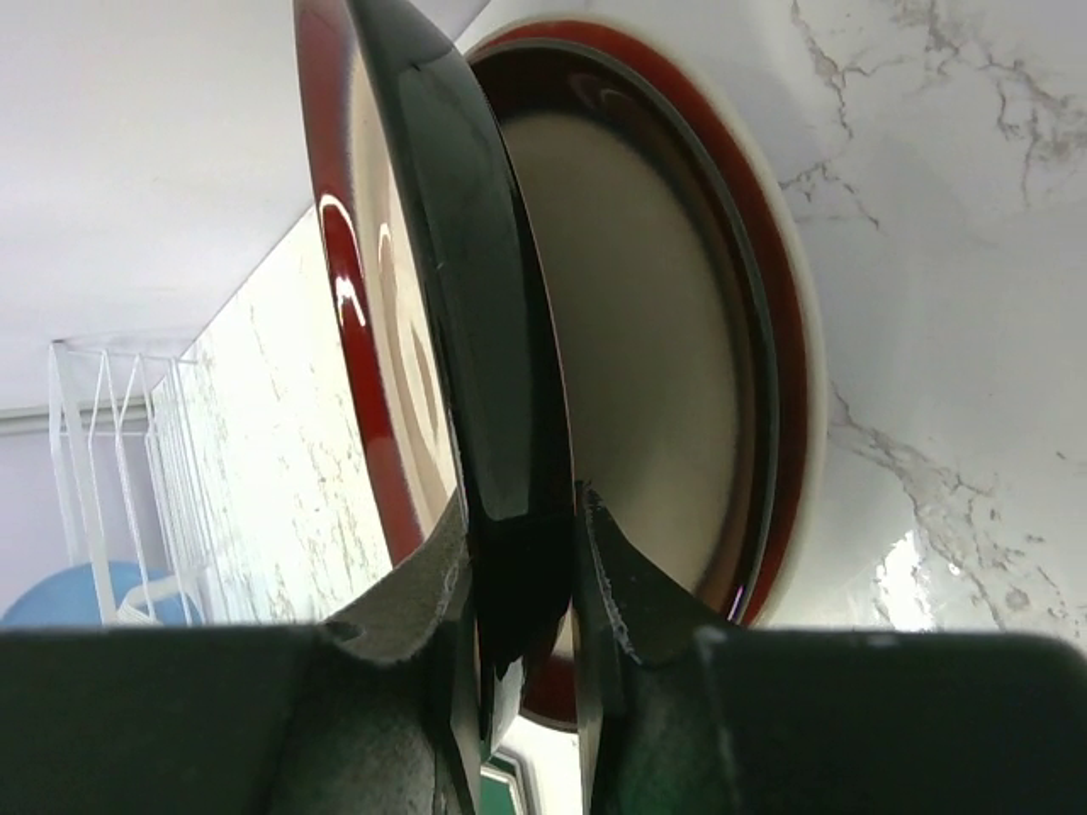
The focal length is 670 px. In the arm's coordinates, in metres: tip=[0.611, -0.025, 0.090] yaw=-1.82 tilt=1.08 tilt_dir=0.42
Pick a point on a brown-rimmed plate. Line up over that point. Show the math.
Brown-rimmed plate: pixel (447, 257)
Where the gripper would land: (662, 474)
Error right in the picture ≈ 0.022 m (as if seen from straight overhead; perspective puts the point's pixel left of the landing spot)
Error up in the picture ≈ 0.049 m
Picture right, in the arm's axes = (cos(yaw), sin(yaw)) = (cos(-1.82), sin(-1.82)) = (-0.247, -0.969)
Picture up, in the arm's axes = (-sin(yaw), cos(yaw)) = (0.969, -0.247)
Move = error right × picture right + error up × picture up = 0.022 × (-0.247, -0.969) + 0.049 × (0.969, -0.247) = (0.042, -0.033) m
Target = tip + move = (0.611, -0.025) + (0.042, -0.033) = (0.653, -0.058) m
Distance to move = √(0.042² + (-0.033)²) = 0.053 m
Already lined up (within 0.02 m)? 0.053 ≥ 0.02, so no
